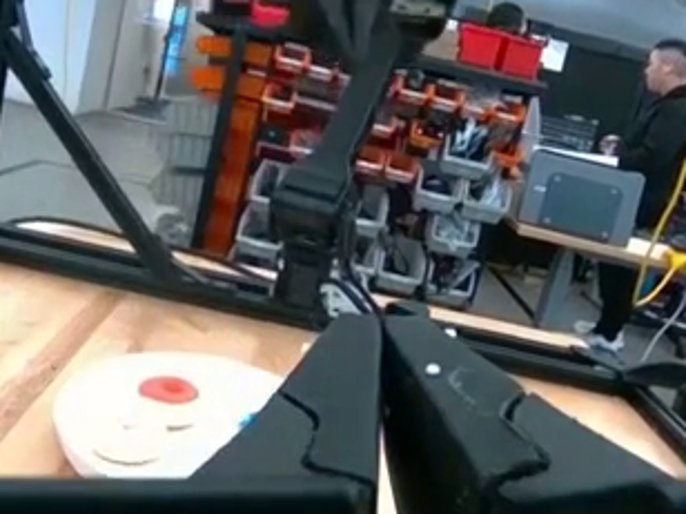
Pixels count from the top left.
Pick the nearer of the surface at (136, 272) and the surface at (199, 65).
The surface at (136, 272)

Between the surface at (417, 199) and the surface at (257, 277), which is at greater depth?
The surface at (417, 199)

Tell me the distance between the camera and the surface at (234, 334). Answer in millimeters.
700 millimeters

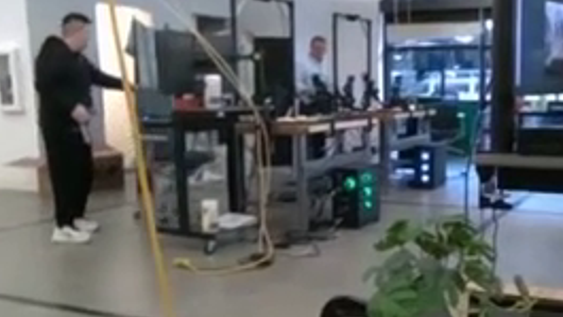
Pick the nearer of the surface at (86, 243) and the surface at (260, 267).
The surface at (260, 267)

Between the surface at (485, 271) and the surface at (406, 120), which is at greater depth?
The surface at (406, 120)

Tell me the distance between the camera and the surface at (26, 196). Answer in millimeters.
5625 millimeters

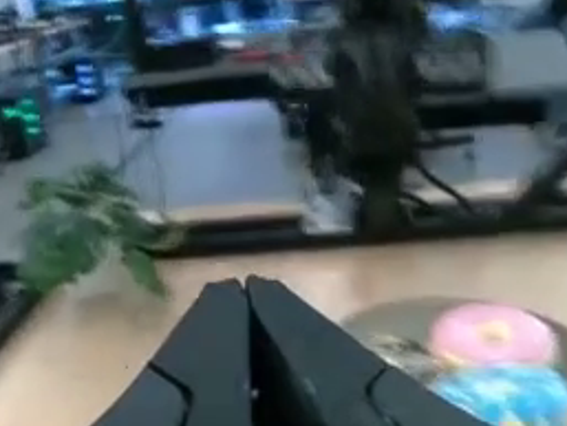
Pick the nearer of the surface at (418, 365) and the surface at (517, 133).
The surface at (418, 365)

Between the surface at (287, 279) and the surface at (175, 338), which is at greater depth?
The surface at (287, 279)

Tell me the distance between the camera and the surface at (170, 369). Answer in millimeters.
74 millimeters

